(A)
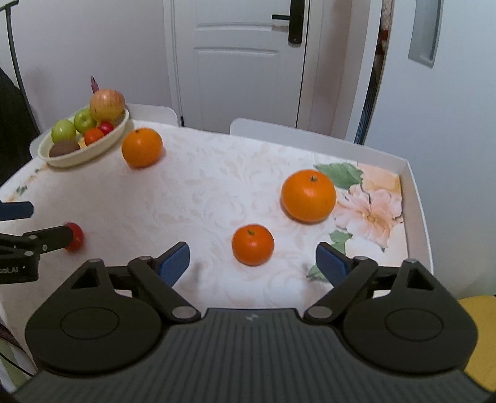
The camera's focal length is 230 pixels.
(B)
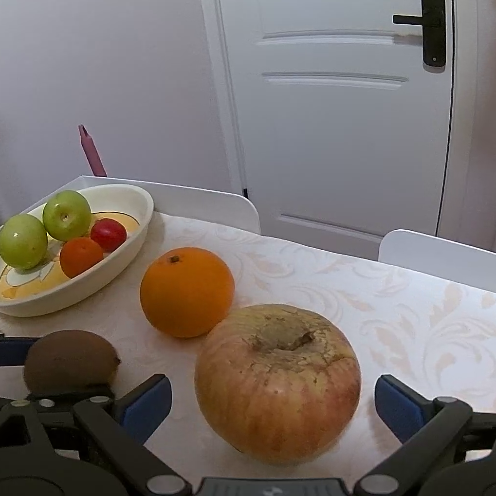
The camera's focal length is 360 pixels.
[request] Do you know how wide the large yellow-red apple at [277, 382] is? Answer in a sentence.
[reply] For the large yellow-red apple at [277, 382], the width is 5.9 cm.
